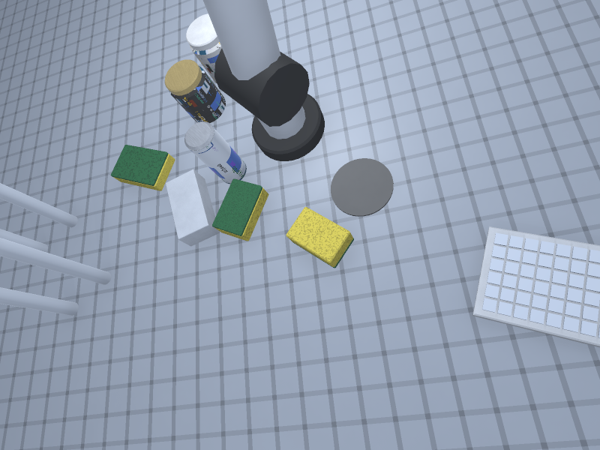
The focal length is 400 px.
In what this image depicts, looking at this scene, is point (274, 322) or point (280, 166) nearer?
point (274, 322)

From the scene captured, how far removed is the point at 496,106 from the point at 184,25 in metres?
0.716

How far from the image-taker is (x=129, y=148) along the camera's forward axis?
2.709 feet

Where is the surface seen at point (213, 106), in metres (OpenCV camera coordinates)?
(-0.169, -0.230, 0.788)

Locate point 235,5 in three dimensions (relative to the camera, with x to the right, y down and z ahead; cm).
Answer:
(-7.7, -26.0, 48.0)

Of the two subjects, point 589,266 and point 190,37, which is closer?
point 589,266

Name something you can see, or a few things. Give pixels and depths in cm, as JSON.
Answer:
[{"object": "coaster", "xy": [361, 187], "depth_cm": 67.4}, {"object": "sponge", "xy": [143, 167], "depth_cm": 79.6}, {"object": "jar", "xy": [195, 91], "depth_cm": 74.0}]

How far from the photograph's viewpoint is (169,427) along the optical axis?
25.07 inches

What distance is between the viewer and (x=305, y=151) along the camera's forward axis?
71.9 centimetres

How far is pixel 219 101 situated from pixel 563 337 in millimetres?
688

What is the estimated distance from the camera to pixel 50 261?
0.646 metres

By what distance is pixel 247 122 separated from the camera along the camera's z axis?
2.615 feet

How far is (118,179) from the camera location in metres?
0.826

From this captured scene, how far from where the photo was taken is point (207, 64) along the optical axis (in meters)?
0.783

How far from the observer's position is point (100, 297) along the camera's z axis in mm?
760

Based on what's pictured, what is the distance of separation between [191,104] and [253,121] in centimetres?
12.4

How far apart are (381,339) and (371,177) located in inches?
10.24

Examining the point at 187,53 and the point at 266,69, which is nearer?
the point at 266,69
